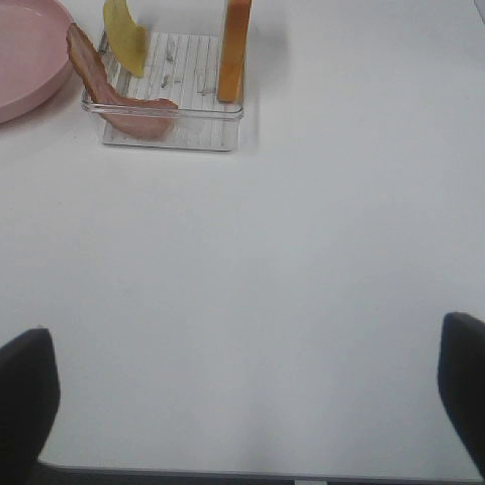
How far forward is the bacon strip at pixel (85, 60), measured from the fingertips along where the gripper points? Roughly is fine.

33 cm

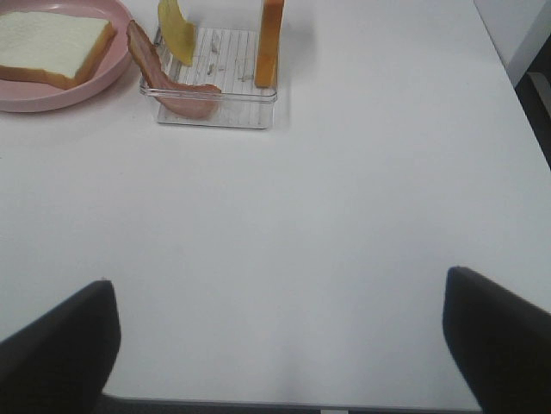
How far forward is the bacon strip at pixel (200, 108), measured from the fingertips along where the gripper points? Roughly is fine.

34 cm

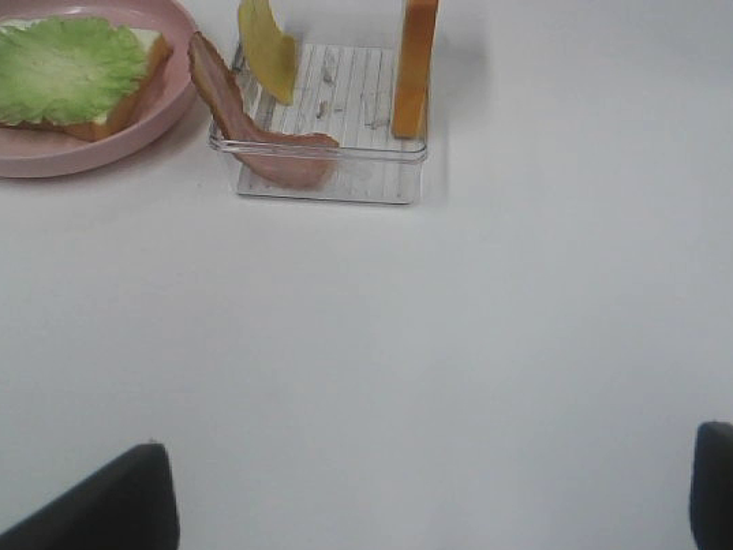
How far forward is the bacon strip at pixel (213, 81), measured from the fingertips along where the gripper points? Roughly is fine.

33 cm

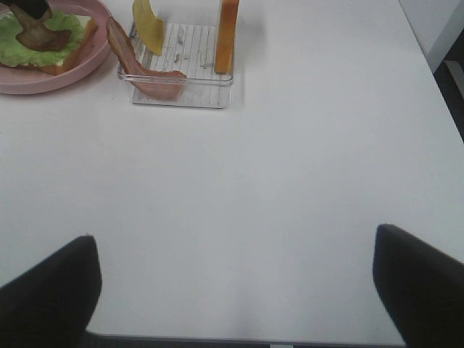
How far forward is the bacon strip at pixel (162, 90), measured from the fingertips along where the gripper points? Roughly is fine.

34 cm

